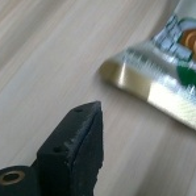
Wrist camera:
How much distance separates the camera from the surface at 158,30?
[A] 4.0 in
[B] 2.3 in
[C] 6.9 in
C
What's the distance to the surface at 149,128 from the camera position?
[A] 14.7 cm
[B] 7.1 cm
A
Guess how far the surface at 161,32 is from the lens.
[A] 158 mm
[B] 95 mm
A
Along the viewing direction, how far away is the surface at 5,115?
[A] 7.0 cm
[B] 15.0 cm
B
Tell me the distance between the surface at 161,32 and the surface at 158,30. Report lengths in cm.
1.7 cm
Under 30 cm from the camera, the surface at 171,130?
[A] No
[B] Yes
B
